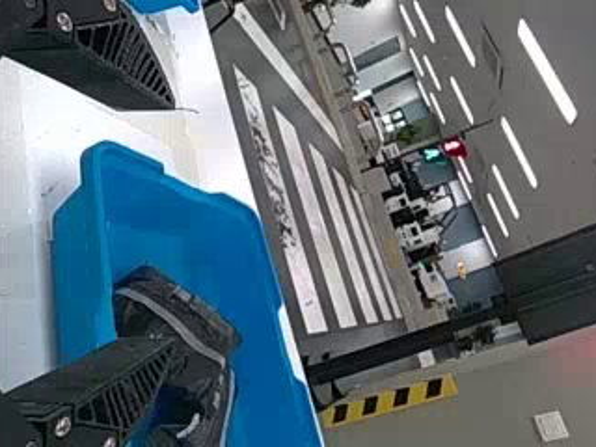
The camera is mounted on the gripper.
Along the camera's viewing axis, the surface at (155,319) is 319mm out.
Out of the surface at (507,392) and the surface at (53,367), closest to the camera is the surface at (53,367).
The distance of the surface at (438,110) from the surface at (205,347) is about 7565mm.
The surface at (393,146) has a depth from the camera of 7461mm.
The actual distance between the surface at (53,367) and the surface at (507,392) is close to 2287mm.
